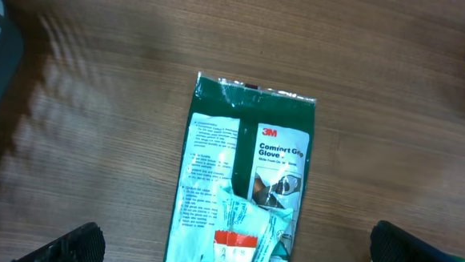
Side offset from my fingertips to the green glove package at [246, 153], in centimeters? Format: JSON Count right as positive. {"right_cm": 0.7}
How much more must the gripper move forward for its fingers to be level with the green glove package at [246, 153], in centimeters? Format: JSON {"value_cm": 16.7}
